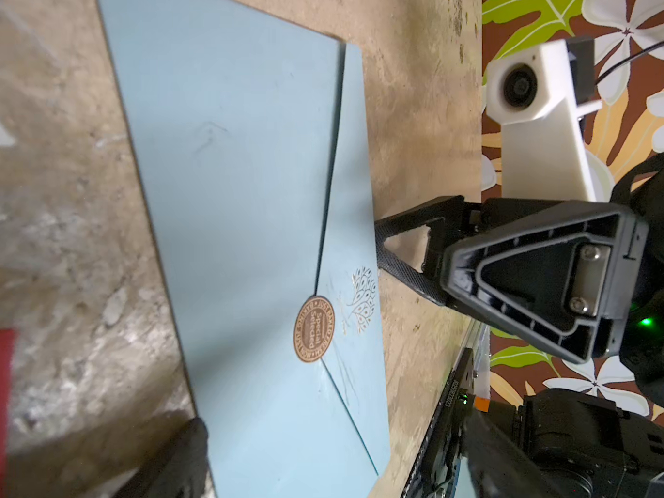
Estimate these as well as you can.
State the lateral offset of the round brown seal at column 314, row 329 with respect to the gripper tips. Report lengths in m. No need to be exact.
0.01 left

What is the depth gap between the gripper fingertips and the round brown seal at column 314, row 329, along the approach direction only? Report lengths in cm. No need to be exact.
5

